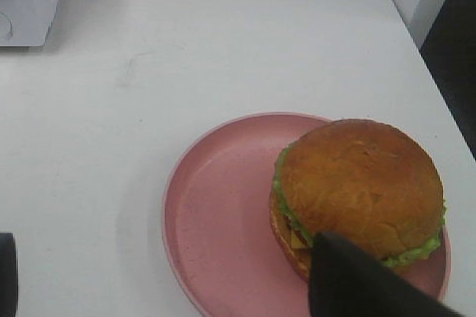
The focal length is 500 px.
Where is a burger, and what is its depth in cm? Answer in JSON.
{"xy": [359, 189], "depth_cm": 29.7}
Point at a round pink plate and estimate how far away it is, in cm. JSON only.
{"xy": [219, 225], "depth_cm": 38.5}
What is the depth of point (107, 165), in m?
0.435
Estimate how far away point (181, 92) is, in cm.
49.3
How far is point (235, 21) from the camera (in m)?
0.565
